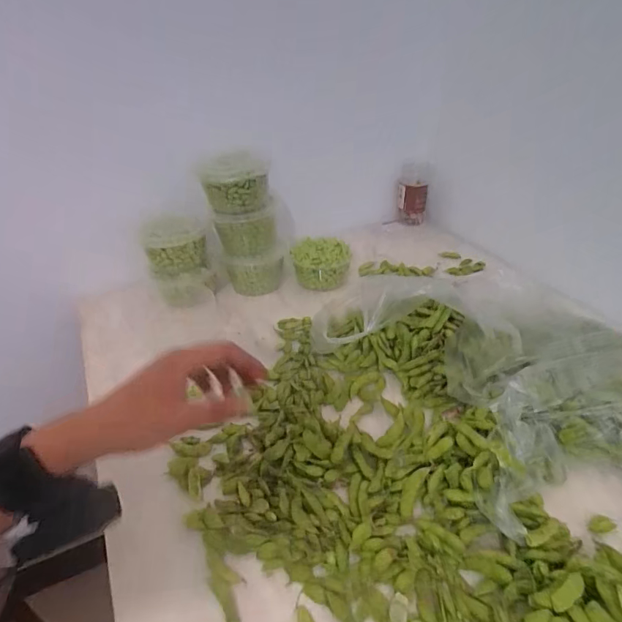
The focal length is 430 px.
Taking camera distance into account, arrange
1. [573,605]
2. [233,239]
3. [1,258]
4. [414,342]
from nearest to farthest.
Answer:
[573,605] < [414,342] < [233,239] < [1,258]

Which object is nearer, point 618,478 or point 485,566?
point 485,566

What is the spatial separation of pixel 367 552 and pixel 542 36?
21.73 inches

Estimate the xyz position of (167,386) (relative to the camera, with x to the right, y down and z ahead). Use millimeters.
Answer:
(-110, 57, 326)

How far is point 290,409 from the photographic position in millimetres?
488

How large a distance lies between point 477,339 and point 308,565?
0.969 feet

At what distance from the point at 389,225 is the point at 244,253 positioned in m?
0.42

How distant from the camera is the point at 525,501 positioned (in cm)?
38.2

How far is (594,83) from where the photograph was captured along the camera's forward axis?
53.2 cm

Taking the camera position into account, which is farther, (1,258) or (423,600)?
(1,258)

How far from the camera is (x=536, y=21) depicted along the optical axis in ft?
1.45

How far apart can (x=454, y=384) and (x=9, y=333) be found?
1523 mm

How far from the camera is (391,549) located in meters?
0.36

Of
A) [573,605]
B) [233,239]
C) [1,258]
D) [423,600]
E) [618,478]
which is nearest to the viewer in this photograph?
[573,605]

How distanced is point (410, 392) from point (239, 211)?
34.3 centimetres

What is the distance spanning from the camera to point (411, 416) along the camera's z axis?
477 millimetres

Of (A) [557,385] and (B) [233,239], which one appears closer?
(A) [557,385]

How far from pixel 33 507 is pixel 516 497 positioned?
38.3cm

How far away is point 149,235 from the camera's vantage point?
0.61 m

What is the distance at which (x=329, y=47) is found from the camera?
0.39m

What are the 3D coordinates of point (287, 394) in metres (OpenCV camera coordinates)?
(-0.028, 0.099, 0.509)

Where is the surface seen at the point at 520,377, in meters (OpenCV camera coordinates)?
(0.219, 0.070, 0.445)

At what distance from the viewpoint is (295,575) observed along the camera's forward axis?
352 mm
